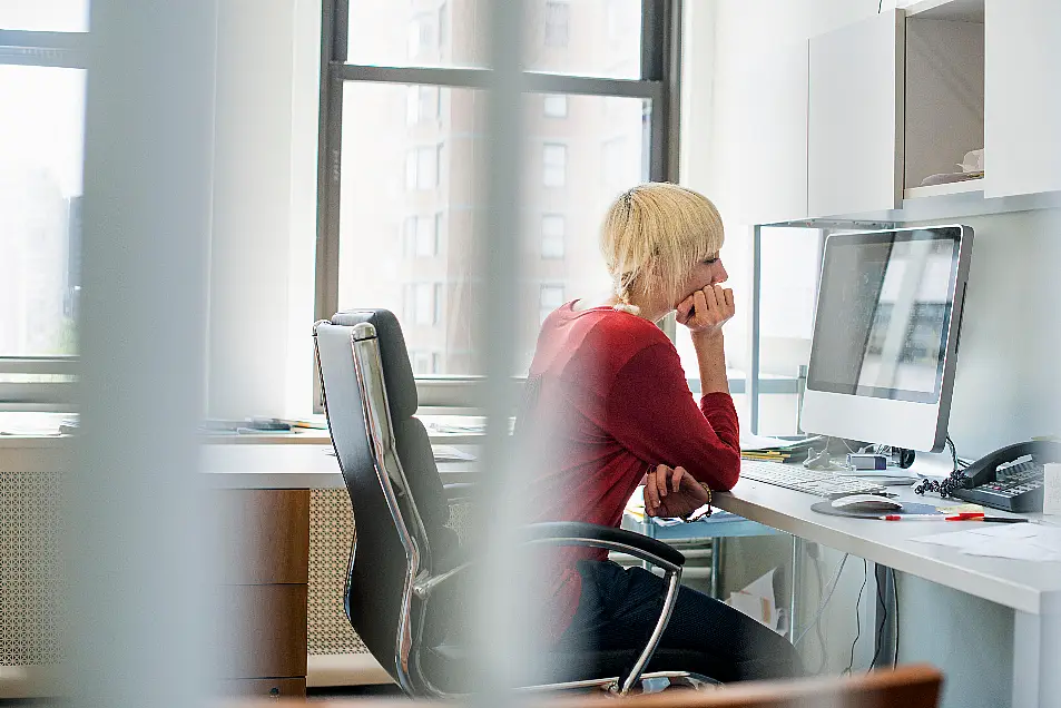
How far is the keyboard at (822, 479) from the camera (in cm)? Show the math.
Edge pixels: (742, 465), (884, 492)
True size across the view ≈ 26.0 cm
Size in pixels = √((884 - 742)² + (492 - 465)²) = 145 px
Focal length ≈ 1010 px
Depth = focal length × true size / size in pixels = 1010 × 26.0 / 145 = 181.1 cm
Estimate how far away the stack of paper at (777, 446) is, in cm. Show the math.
Edge pixels: (740, 441), (823, 442)
True size across the view ≈ 17.4 cm
Size in pixels = √((823 - 740)² + (442 - 441)²) = 83 px
Depth = focal length × true size / size in pixels = 1010 × 17.4 / 83 = 211.7 cm
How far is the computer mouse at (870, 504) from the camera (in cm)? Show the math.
Edge pixels: (830, 504), (901, 504)
True size across the view ≈ 10.6 cm
Size in pixels = 901 - 830 = 71 px
Depth = focal length × true size / size in pixels = 1010 × 10.6 / 71 = 150.8 cm
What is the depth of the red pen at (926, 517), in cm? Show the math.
Edge pixels: (881, 518), (985, 516)
True size across the view ≈ 15.4 cm
Size in pixels = √((985 - 881)² + (518 - 516)²) = 104 px
Depth = focal length × true size / size in pixels = 1010 × 15.4 / 104 = 149.6 cm
